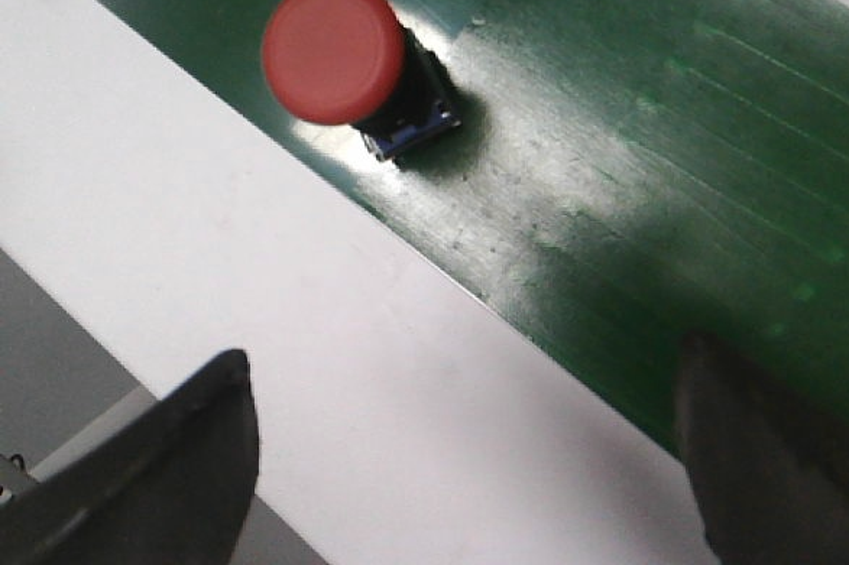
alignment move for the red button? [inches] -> left by 1.1 inches / up by 2.0 inches
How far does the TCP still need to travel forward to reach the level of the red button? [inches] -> approx. 2.3 inches
